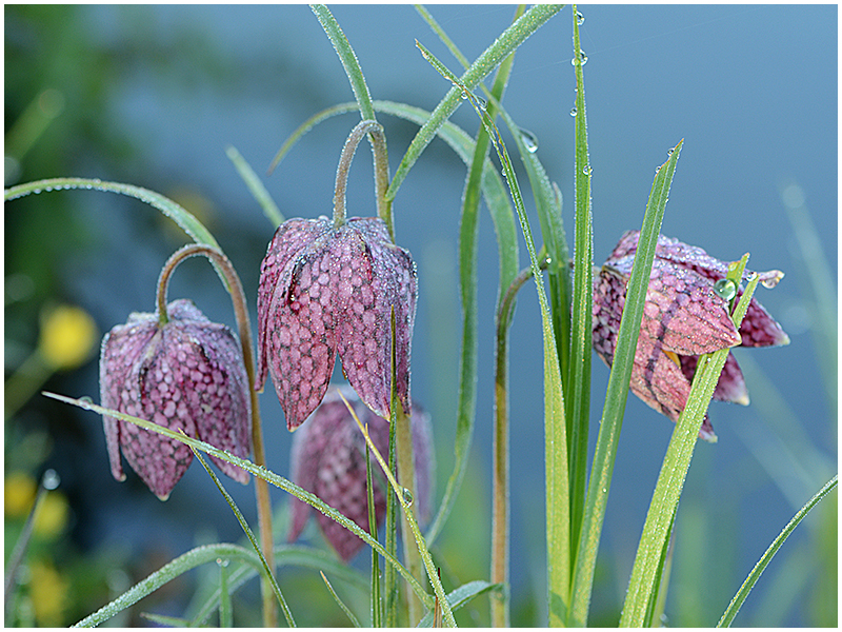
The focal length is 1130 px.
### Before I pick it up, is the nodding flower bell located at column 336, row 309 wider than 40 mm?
No.

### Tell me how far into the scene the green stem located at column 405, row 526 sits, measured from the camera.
About 22.7 cm.

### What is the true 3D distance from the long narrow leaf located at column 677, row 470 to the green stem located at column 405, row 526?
About 5.8 cm.

